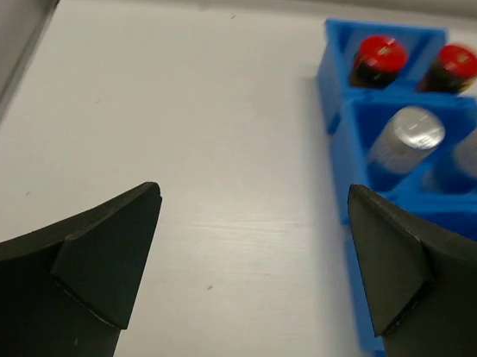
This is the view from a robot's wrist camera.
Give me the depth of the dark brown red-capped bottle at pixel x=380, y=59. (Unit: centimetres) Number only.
45
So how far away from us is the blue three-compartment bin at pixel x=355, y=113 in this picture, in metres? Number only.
0.46
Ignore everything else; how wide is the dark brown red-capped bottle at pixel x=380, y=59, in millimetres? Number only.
61
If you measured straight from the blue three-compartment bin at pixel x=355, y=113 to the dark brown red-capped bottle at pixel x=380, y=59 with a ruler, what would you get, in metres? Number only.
0.08
